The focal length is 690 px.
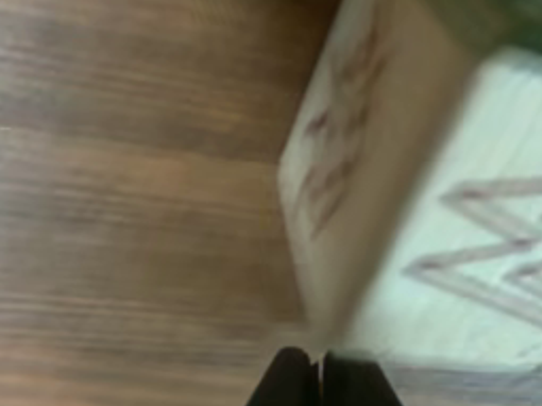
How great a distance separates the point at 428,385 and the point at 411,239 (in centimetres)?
6.1

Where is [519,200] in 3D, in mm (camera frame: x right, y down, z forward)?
(23, 0, 62)

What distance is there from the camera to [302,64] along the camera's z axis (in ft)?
0.254

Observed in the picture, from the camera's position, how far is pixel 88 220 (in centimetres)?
8.7

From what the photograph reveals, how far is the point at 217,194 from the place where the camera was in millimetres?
87

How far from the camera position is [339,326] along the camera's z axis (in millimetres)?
71

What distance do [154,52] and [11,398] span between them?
5.9 centimetres

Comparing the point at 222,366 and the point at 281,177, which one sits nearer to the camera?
the point at 281,177

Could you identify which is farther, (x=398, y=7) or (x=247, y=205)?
(x=247, y=205)

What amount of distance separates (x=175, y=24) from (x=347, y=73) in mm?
19

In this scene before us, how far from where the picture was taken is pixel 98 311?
0.317 feet

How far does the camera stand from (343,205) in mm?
71

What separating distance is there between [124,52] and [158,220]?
2.3cm

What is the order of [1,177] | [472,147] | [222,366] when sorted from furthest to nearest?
[222,366]
[1,177]
[472,147]

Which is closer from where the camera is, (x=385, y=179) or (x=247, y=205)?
(x=385, y=179)

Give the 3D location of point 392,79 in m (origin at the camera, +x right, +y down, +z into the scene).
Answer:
(0.012, -0.012, 0.064)

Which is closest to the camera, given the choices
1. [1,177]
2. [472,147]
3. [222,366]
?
[472,147]

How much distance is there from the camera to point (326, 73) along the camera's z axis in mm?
75

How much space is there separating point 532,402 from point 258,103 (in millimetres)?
80

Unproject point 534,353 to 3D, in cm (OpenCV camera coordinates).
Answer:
(2.8, 1.6, 7.4)

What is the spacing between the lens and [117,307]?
96 millimetres

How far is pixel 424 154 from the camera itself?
0.060m
